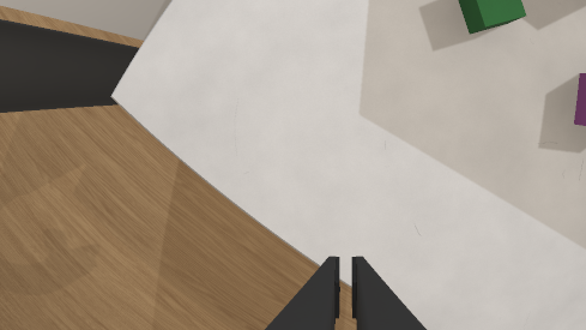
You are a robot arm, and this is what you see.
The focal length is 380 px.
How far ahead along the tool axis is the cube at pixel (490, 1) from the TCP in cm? around 9.5 centimetres
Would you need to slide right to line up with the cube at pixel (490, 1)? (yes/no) yes
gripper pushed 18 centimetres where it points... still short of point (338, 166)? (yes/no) no
